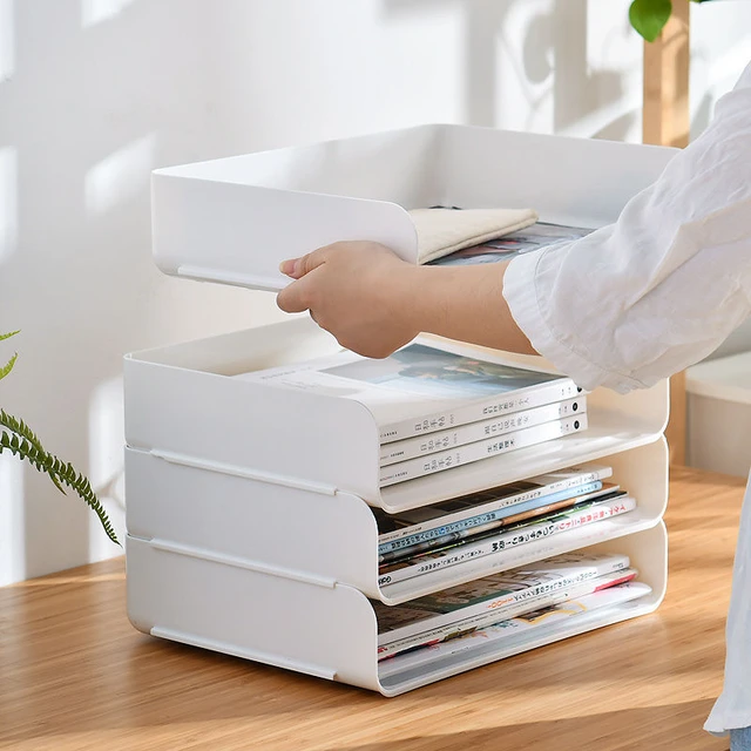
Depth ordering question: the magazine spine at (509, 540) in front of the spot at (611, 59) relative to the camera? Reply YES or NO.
YES

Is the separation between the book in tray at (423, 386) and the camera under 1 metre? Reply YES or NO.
NO

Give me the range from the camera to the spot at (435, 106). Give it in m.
Roughly 2.203 metres from the viewpoint.

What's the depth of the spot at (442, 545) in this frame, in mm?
The camera is 1709 millimetres from the spot at (442, 545).

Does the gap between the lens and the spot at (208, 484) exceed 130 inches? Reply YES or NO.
NO

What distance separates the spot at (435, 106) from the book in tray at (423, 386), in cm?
approx 52.9 centimetres

